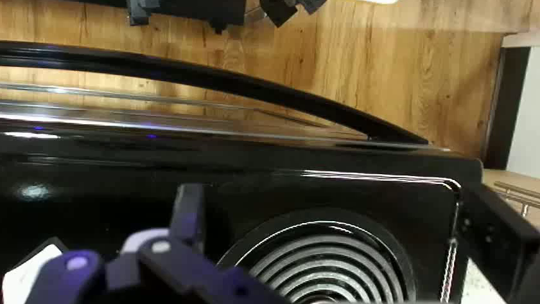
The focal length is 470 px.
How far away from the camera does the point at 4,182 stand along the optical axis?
0.35 m

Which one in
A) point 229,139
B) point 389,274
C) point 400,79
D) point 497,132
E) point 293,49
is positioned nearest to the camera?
point 229,139

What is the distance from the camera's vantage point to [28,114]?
0.37m

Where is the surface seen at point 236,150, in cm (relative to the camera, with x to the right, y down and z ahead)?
(-2.9, -0.1, 40.5)

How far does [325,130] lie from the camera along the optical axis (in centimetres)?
49.7

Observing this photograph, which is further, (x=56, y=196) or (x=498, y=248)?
(x=56, y=196)

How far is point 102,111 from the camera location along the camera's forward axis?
42.4cm

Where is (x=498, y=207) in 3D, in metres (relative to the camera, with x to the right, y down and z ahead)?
(0.067, 0.016, 0.142)

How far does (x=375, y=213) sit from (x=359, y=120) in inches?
4.41

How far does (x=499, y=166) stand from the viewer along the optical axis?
158.7 cm

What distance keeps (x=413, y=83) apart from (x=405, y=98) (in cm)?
5.3

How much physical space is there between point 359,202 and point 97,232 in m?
0.24

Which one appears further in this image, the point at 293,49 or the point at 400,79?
the point at 400,79

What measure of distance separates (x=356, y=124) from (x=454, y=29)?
116.8cm

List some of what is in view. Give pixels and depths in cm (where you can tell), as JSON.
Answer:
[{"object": "coil burner", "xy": [330, 266], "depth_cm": 45.4}, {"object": "oven handle", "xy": [122, 63], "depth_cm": 43.5}, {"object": "cloth", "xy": [29, 276]}]

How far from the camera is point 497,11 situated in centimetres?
156.8

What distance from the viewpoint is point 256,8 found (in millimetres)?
1273

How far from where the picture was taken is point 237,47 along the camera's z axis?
1305 millimetres
